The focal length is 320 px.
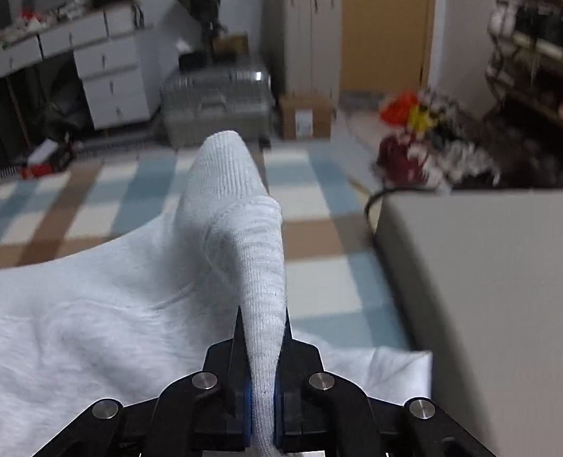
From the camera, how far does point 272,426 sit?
8.0 cm

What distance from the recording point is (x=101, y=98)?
55.24 inches

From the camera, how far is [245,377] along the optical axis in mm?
85

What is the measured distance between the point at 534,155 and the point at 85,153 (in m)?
2.066

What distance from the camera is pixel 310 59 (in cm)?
139.3

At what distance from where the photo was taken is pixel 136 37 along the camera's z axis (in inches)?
50.29

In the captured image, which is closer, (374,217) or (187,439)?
(187,439)

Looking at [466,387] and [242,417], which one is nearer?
[242,417]

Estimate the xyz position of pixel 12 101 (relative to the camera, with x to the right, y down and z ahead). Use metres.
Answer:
(-1.556, -0.760, 1.314)

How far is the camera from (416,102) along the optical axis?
1.586m

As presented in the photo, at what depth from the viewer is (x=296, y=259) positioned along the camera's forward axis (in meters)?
0.315

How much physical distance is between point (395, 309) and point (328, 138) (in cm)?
131.1

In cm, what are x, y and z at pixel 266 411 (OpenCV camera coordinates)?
(-0.4, 5.2, 8.3)

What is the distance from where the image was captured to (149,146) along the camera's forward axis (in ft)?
4.774

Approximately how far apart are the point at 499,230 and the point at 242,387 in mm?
290

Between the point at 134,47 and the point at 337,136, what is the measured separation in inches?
42.46

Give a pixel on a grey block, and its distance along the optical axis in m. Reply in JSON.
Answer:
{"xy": [517, 314], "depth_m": 0.194}

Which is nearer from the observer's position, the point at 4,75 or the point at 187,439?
the point at 187,439
